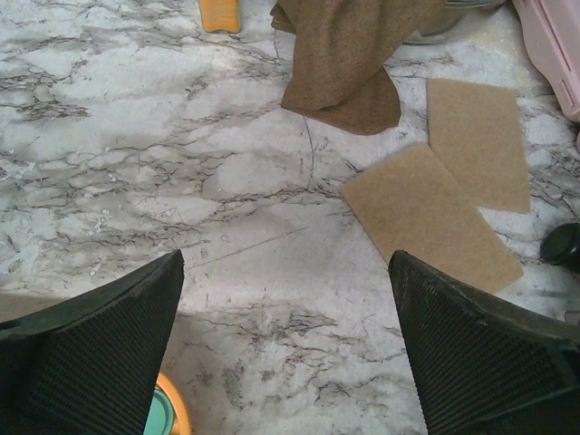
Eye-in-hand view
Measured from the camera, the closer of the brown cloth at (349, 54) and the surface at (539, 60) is the brown cloth at (349, 54).
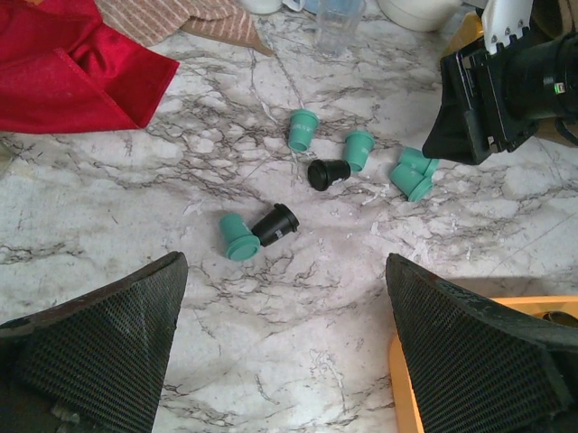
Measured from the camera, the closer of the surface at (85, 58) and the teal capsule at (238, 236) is the teal capsule at (238, 236).
